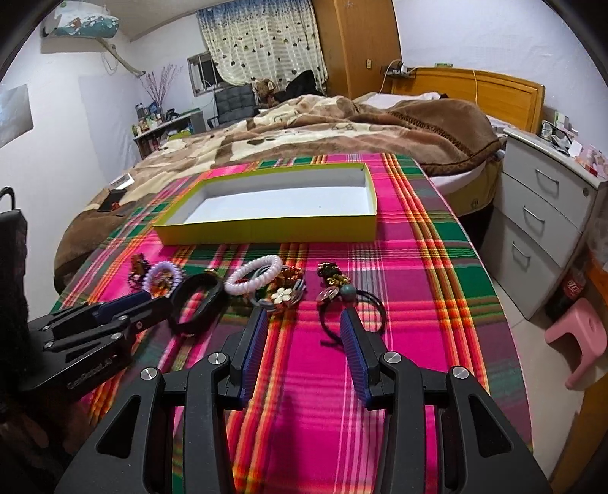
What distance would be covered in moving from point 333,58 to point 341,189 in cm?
228.7

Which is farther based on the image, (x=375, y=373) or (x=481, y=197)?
(x=481, y=197)

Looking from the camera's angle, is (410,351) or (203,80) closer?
(410,351)

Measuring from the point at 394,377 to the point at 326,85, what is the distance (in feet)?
9.520

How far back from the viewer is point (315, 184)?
0.356 metres

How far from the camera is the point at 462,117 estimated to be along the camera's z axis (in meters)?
0.594

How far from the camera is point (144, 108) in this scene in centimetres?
186.9

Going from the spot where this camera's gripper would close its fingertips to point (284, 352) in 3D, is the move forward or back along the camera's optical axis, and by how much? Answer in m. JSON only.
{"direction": "forward", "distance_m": 0.028}

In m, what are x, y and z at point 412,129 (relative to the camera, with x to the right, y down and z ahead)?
(0.466, -0.531, 0.808)

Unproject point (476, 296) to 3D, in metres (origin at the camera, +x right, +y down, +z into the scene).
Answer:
(0.153, 0.036, 0.161)

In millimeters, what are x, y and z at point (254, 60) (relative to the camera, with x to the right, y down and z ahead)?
(-533, -2175, 1908)

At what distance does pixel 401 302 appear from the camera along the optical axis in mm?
175

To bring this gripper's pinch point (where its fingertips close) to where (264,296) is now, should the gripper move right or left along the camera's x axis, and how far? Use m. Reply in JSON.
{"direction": "left", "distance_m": 0.032}

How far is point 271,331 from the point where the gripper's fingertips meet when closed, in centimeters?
5.6

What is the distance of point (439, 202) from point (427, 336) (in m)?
0.212

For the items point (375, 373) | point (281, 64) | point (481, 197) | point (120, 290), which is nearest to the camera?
point (375, 373)

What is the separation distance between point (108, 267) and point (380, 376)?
391 mm

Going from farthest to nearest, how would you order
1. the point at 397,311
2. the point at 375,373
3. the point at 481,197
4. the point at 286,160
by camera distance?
the point at 481,197 > the point at 286,160 > the point at 397,311 > the point at 375,373

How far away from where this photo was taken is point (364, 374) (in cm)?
7.2

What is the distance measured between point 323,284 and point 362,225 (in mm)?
71

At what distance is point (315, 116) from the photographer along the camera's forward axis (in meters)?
1.057

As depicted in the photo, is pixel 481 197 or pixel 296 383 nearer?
pixel 296 383

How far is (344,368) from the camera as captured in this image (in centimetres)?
14.2

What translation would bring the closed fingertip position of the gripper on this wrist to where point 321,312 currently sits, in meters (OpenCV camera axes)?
(0.014, 0.009, 0.051)

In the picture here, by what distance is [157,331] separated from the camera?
7.11 inches

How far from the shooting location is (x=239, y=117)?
2.151 meters

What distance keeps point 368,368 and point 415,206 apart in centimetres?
26.4
